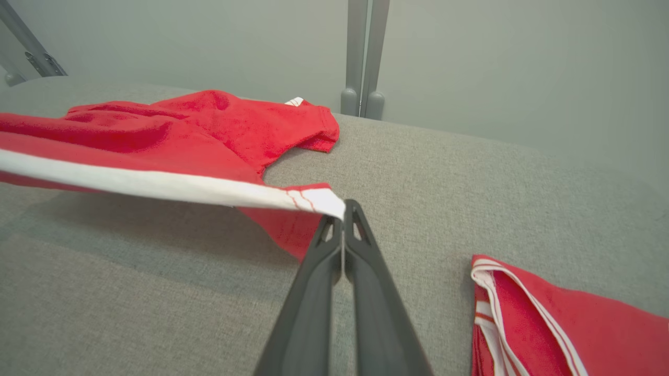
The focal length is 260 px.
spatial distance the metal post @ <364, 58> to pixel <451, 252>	47.0cm.
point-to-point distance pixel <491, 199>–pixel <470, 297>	11.5cm.
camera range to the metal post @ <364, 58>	55.5cm.
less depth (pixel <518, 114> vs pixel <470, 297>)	Pixel <470, 297>.
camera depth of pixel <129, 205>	24.9cm.
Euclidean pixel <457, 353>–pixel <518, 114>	56.3cm.
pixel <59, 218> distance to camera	24.0cm.
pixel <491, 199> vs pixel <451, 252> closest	Pixel <451, 252>.
